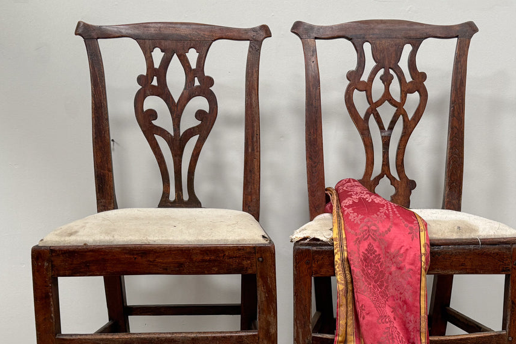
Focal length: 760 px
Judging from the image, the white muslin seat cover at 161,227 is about 0.5 m long.
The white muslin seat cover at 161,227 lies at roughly 1.6 m from the camera.
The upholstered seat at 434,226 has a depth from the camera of 1.6 m.
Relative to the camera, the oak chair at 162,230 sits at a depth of 1.6 m.
